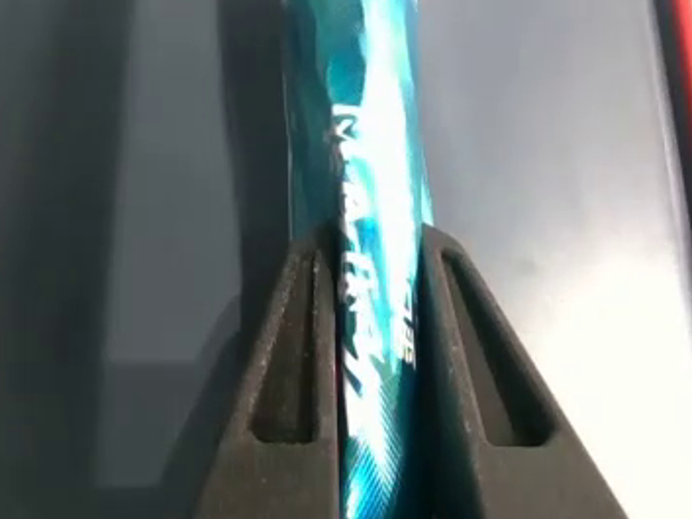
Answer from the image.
[request] How far off is the spot at pixel <675, 472> from whoever took this picture, in m?
[reply] 0.151
[request] How far off is the spot at pixel <681, 36> from whoever took this picture, in m?
[reply] 0.187
[request] How far off is the spot at pixel <681, 447> from whoever took this picture, in m?
[reply] 0.153
[request] How far off is the spot at pixel <46, 44> from whoever took this picture, in m?
[reply] 0.187
[request] How far off is the spot at pixel <471, 132> from whoever took this picture, in m?
[reply] 0.177
[request] How far off is the spot at pixel <126, 245> from whoever took this picture, in m?
[reply] 0.167
[request] Between the spot at pixel <681, 447> and the spot at pixel <471, 132>, how far is it, in m?
[reply] 0.094
[request] How far is the spot at pixel <36, 384> from where the picture was taken, in m?
[reply] 0.157
